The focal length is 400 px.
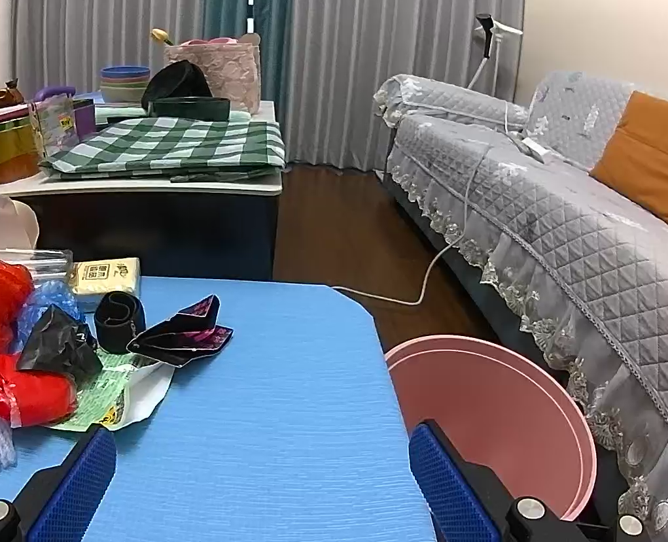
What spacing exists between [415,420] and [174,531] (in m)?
0.350

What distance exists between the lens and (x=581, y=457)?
0.312 m

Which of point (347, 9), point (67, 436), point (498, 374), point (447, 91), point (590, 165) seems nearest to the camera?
point (67, 436)

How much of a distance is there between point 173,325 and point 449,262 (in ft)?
3.170

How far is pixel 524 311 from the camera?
0.741 m

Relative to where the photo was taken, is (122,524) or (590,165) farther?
(590,165)

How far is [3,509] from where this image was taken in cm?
4.7

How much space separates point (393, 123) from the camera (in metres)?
1.613

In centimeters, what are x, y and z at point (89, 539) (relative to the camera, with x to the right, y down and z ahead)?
(-12.5, 14.1, 14.7)

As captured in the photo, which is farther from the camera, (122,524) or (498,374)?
(498,374)

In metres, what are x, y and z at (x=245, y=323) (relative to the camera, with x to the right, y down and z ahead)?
(-0.076, 0.046, 0.341)

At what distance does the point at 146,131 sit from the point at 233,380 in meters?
0.416

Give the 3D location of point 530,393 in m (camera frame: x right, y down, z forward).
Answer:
(0.231, 0.130, 0.407)

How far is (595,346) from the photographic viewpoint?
1.764 ft

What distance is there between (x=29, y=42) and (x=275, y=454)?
2537mm

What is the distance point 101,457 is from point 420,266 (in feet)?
3.953

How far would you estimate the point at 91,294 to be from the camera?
0.311 m

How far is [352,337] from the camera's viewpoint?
351 millimetres

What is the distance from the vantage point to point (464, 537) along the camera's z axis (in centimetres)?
7.0

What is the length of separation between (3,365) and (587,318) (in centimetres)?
73.6

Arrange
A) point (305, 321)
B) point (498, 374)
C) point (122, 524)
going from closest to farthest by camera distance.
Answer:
point (122, 524) < point (305, 321) < point (498, 374)

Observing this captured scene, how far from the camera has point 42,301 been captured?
0.258 m

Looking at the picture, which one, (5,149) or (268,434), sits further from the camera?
(5,149)
